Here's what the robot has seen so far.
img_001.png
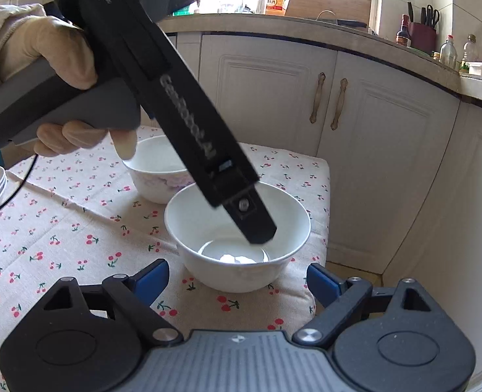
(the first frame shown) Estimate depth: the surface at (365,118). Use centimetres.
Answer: 54.7
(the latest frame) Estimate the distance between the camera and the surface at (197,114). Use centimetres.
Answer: 7.5
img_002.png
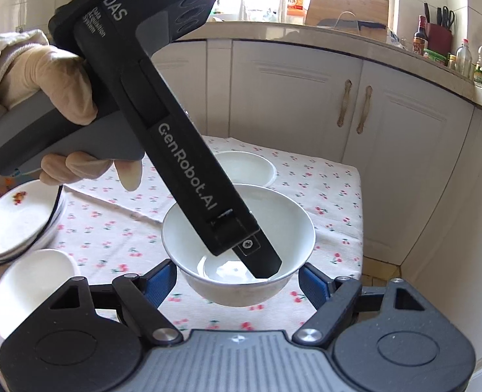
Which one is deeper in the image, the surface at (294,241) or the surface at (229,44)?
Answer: surface at (229,44)
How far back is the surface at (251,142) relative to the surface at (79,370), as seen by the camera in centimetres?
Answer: 73.7
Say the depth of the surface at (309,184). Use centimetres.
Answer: 39.2
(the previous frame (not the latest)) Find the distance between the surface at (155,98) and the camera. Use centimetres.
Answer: 7.4
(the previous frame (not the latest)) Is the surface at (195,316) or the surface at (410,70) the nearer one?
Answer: surface at (195,316)
